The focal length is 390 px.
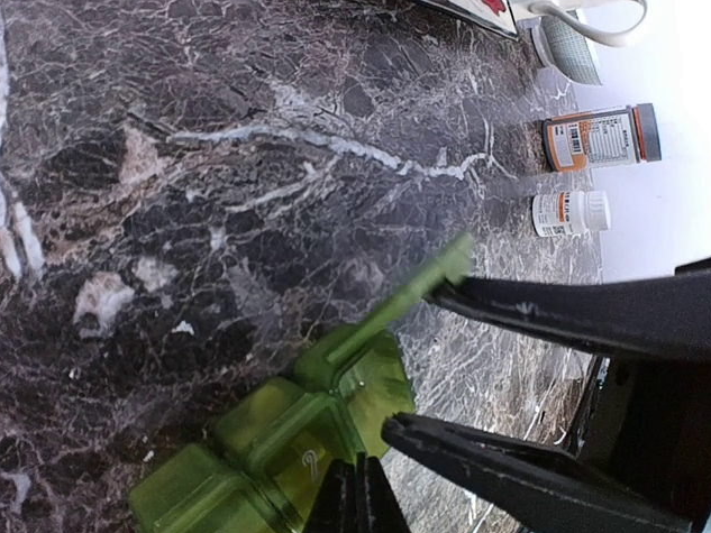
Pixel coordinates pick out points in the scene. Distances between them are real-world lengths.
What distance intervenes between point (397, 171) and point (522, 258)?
0.15m

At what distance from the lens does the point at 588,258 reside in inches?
17.20

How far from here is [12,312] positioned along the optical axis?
6.0 cm

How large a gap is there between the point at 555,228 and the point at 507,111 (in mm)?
93

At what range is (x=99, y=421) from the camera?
0.238 ft

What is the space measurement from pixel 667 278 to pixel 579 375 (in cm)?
42.8

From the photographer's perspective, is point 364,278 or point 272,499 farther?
point 364,278

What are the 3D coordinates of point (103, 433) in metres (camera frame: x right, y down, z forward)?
(-0.060, 0.040, 0.073)

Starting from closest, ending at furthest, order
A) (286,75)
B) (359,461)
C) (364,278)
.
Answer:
(359,461) < (286,75) < (364,278)

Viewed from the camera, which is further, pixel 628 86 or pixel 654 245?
pixel 654 245

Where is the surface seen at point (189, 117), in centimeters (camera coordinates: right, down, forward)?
(-4.4, -4.0, 9.1)

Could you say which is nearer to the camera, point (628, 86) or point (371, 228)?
point (371, 228)

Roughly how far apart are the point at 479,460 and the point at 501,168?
20.3 centimetres

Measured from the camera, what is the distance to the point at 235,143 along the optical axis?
4.00 inches

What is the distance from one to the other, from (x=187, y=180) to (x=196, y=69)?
0.03 meters

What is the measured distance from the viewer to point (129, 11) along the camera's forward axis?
0.08 meters

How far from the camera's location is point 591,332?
0.07 meters

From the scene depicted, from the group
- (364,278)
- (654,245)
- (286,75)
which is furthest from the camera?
(654,245)

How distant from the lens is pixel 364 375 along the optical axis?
10.4cm

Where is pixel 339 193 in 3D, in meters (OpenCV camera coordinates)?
(-0.005, -0.025, 0.130)

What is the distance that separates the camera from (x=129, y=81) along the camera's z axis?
79 mm

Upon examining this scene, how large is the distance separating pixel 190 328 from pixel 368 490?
5.9 centimetres

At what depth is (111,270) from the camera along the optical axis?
0.255 ft
